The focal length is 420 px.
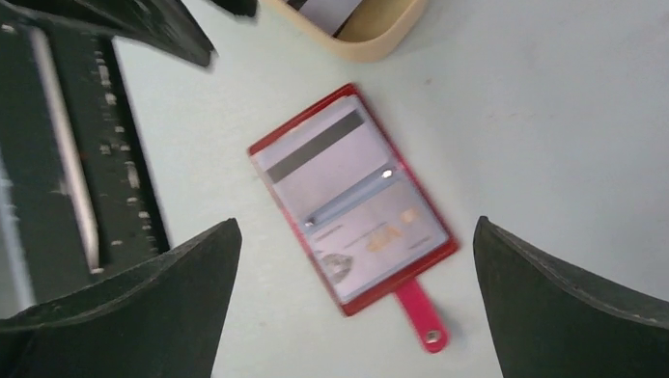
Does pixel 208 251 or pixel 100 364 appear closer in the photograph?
pixel 100 364

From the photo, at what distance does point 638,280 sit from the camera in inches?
11.45

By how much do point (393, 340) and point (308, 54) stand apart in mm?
244

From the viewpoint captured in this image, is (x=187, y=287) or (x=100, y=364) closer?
(x=100, y=364)

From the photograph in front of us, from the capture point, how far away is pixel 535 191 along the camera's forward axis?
31.0 centimetres

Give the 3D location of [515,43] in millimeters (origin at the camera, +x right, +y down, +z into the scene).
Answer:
(146, -117, 324)

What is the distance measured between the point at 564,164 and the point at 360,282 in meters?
0.180

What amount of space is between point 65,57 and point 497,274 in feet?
1.411

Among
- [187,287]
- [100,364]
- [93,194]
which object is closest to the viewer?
[100,364]

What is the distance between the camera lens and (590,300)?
77mm

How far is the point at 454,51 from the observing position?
0.332 metres

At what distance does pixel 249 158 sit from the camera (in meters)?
0.355

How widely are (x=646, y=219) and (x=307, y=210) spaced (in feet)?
0.836

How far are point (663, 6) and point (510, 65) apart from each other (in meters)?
0.127

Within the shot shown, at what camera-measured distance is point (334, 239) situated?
1.064 feet

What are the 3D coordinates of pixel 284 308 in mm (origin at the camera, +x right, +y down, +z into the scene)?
(-40, 95, 336)

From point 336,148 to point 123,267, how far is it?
20.9cm

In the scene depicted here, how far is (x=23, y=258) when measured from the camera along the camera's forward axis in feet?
1.234

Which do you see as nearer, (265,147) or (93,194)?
(265,147)

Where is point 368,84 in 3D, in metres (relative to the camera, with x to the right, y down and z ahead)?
(0.028, -0.087, 0.343)

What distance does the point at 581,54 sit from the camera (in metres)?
0.314

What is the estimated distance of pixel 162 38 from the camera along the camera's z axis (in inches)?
6.63

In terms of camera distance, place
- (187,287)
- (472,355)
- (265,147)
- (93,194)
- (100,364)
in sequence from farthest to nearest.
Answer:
(93,194)
(265,147)
(472,355)
(187,287)
(100,364)
